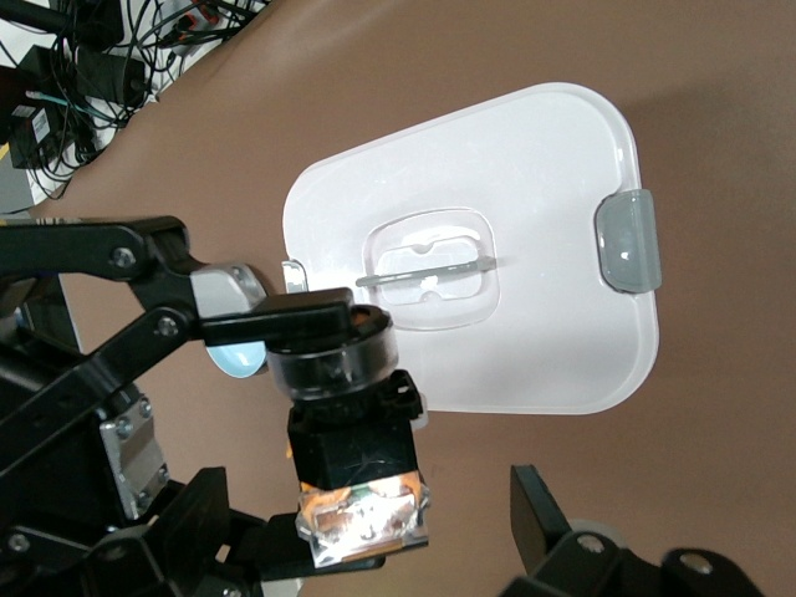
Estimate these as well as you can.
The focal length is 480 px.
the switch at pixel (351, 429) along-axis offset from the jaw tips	0.7 in
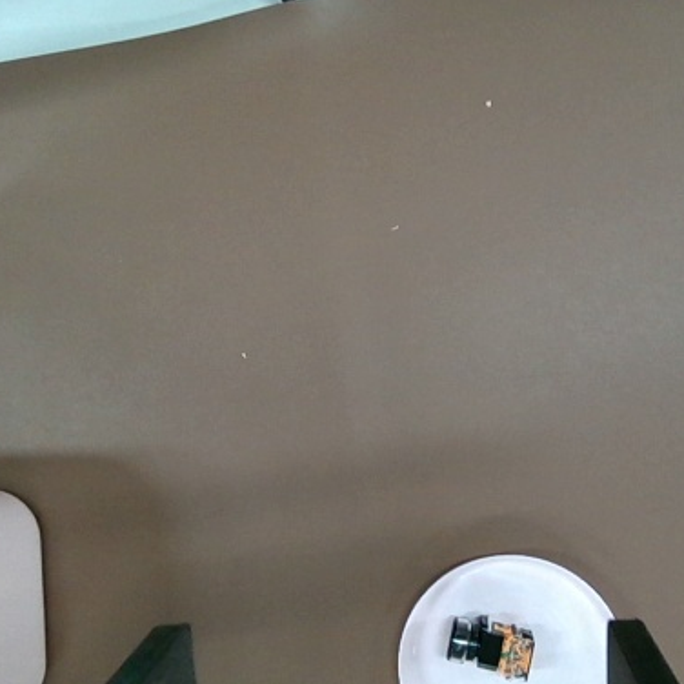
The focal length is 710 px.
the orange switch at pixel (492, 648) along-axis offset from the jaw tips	14.5 in
